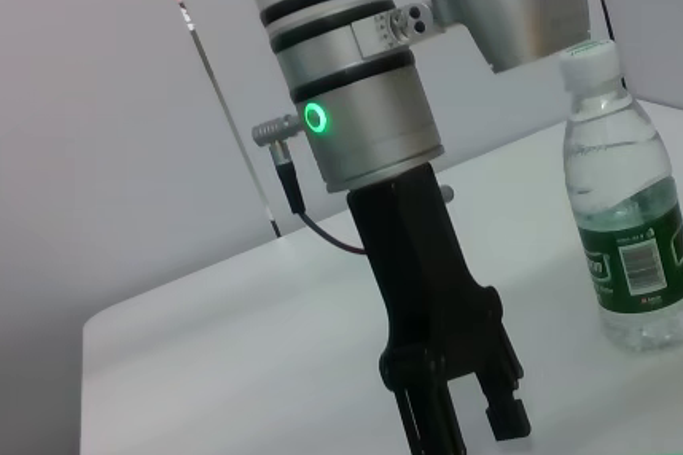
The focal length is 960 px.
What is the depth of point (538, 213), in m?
0.818
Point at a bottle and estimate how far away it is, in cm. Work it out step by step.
Pixel: (623, 194)
Opposite edges: (572, 206), (673, 184)
Size in the image = √((673 − 572)² + (206 − 184)²) = 103 px
Physical size ≈ 5.7 cm
Depth = focal length × physical size / size in the image = 960 × 5.7 / 103 = 53.1 cm
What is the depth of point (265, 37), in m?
0.922
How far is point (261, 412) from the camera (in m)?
0.638
